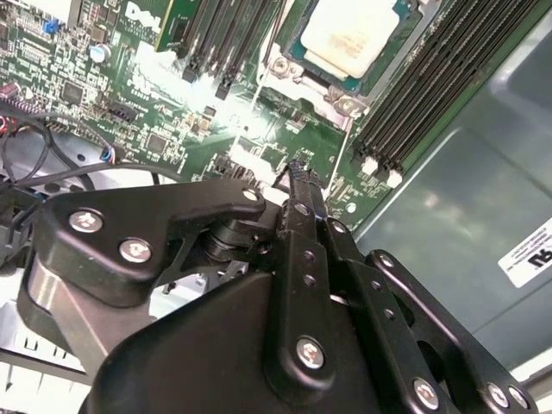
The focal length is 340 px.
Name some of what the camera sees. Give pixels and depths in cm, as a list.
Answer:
- cpu (358,35): 18.7 cm

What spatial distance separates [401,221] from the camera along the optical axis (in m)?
0.23

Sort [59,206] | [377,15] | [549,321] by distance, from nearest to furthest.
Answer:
[59,206] < [549,321] < [377,15]

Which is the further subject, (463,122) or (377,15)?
(463,122)

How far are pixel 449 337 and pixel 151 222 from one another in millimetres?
86

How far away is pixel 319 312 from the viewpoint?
73 mm

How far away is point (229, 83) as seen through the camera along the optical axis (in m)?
0.21

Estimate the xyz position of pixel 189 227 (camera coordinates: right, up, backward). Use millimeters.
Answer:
(-23, -6, -92)

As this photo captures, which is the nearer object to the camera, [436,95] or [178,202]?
[178,202]

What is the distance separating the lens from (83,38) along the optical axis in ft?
0.65

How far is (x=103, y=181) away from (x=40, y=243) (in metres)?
0.22

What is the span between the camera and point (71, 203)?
0.233 ft

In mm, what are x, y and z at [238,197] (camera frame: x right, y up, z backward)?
(-11, 3, -110)

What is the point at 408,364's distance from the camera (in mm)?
70

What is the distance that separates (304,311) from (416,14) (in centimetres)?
18.6

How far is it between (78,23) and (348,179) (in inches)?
7.60

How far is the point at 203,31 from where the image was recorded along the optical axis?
0.19 m

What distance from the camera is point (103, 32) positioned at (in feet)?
0.63
